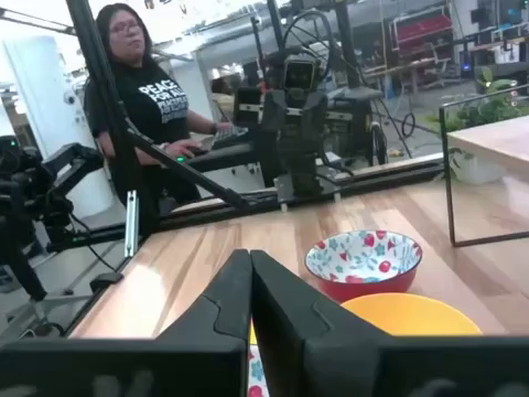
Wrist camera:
the bowl seen at x=363, y=263 distance (gripper tips): 37.4 cm
